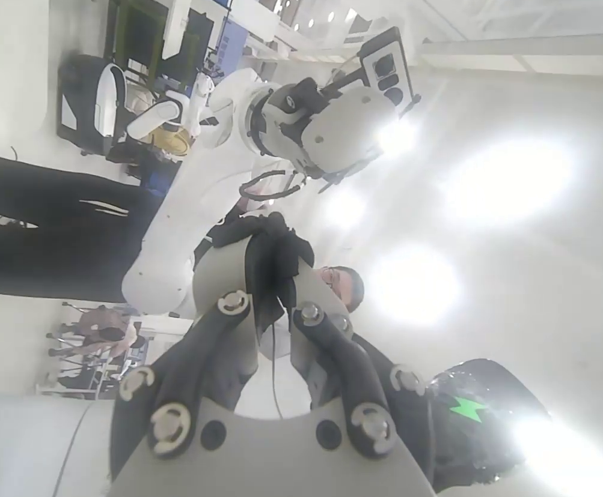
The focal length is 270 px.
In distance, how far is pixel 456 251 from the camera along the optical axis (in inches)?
196.92

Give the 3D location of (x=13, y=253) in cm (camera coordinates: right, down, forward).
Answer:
(-71.5, 1.2, 60.0)

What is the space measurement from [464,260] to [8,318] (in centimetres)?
588.6

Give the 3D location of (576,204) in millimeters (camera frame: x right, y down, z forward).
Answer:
(3669, -599, 3961)

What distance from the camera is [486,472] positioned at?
1.444ft

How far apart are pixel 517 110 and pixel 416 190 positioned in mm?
1878

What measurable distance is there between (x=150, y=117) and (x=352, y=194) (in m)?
4.544

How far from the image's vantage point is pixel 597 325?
11.819 feet

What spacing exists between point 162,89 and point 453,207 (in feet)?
16.289

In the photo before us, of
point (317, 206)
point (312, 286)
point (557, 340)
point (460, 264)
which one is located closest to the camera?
point (312, 286)

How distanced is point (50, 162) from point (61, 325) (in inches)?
97.76

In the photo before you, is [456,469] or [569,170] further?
[569,170]

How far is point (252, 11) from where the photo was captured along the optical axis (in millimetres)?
5036

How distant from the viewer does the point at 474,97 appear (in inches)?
208.99

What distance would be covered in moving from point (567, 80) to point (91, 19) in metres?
5.962

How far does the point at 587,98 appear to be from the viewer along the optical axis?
402.5 centimetres

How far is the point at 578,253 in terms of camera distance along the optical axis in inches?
151.58

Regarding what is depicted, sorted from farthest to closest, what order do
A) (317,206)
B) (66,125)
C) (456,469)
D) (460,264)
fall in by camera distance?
1. (317,206)
2. (460,264)
3. (66,125)
4. (456,469)

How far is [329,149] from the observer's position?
0.170m

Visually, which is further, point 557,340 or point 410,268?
point 410,268

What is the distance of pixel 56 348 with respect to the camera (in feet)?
10.748

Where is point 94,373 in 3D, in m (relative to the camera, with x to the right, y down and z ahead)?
(-2.906, 1.748, 3.512)
